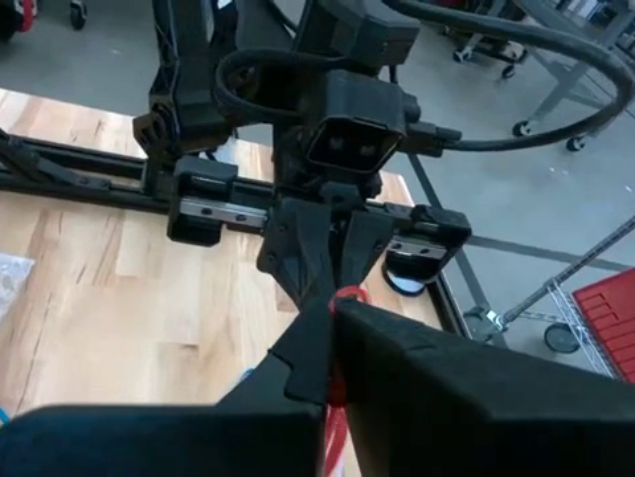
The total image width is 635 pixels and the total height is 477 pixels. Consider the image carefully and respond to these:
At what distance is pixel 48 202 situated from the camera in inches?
18.03

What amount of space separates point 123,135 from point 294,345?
0.588 metres

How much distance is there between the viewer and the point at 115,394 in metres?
0.358

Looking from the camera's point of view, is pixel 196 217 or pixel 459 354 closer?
pixel 459 354

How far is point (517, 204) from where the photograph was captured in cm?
255.0

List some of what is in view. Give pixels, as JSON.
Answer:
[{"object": "red band", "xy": [336, 439]}]

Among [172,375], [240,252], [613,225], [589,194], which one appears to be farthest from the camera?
[589,194]

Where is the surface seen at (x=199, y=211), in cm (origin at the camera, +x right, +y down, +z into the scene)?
(-6.8, -1.6, 24.1)

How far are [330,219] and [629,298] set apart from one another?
1.328 meters

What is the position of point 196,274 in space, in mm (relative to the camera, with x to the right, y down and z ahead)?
(-138, 41, 474)

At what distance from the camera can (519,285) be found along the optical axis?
1.995 m

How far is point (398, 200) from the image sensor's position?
72.5 cm

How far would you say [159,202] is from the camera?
19.81 inches

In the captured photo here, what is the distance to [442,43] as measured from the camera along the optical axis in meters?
4.263

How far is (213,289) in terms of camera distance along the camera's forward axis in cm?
47.0

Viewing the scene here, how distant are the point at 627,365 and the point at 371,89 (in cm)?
130.0

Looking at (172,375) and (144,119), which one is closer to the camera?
(172,375)

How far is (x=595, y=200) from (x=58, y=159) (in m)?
3.338
